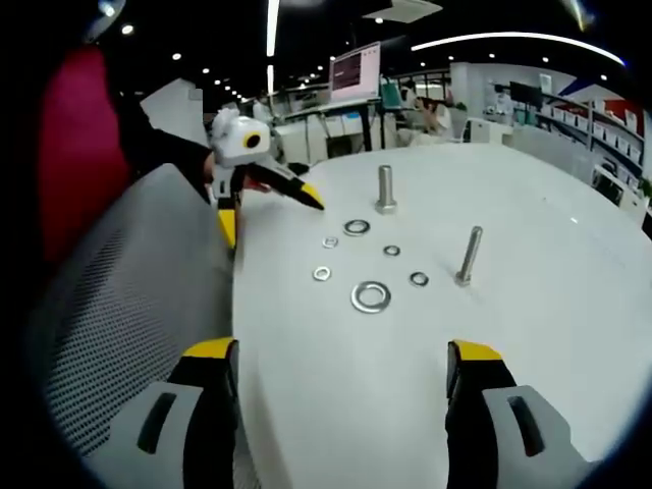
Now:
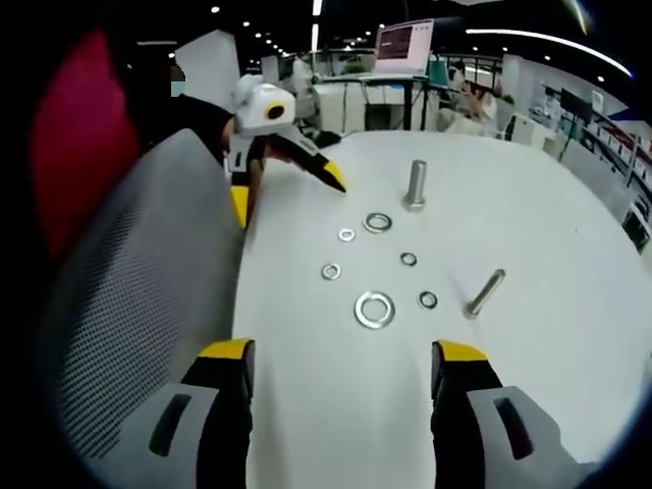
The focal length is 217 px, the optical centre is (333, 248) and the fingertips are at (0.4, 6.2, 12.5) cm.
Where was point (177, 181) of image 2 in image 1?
[164, 208]
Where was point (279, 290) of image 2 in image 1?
[274, 298]
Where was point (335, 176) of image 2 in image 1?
[312, 195]
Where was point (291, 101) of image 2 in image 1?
[266, 130]
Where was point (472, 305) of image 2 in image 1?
[461, 272]
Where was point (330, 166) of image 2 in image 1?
[307, 187]
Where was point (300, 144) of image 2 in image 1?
[276, 170]
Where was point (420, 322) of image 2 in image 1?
[416, 299]
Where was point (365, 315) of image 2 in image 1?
[362, 302]
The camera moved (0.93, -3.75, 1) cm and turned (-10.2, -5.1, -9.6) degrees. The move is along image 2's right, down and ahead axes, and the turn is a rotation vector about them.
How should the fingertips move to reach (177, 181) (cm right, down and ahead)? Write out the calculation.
Match in image 1: (164, 208)
Lens distortion: large, but it mostly cancels out here
With the camera's turn undone = (164, 208) rotated by (10.2, 5.1, 9.6) degrees = (196, 144)
Shift in y = 144 − 181 = -37 px
Pixels from centre = 144 − 248 = -104 px
Depth = (focal length × move down − pixels from centre × move ahead) ÷ shift = (217 × (-3.75) − (-104) × 1) ÷ (-37) = (-813.75 − (-104)) ÷ (-37) = -709.75 ÷ (-37) = 19.2 cm
Right of the camera ≈ -17.8 cm
Down from the camera ≈ -7.6 cm
Offset = (right, down, depth) − fingertips = (-17.8, -7.6, 19.2) − (0.4, 6.2, 12.5) = (-18.2, -13.8, 6.7) cm
If I closed now, would that point be between the fingertips? no
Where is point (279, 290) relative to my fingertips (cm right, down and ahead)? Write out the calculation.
Match in image 1: (274, 298)
Lens distortion: small
With the camera's turn undone = (274, 298) rotated by (10.2, 5.1, 9.6) degrees = (291, 250)
Shift in y = 250 − 290 = -40 px
Pixels from centre = 250 − 248 = 2 px
Depth = (focal length × move down − pixels from centre × move ahead) ÷ shift = (217 × (-3.75) − 2 × 1) ÷ (-40) = (-813.75 − 2) ÷ (-40) = -815.75 ÷ (-40) = 20.4 cm
Right of the camera ≈ -5.2 cm
Down from the camera ≈ 4.2 cm
Offset = (right, down, depth) − fingertips = (-5.2, 4.2, 20.4) − (0.4, 6.2, 12.5) = (-5.6, -2.0, 7.9) cm
If I closed now, would that point be between the fingertips? no
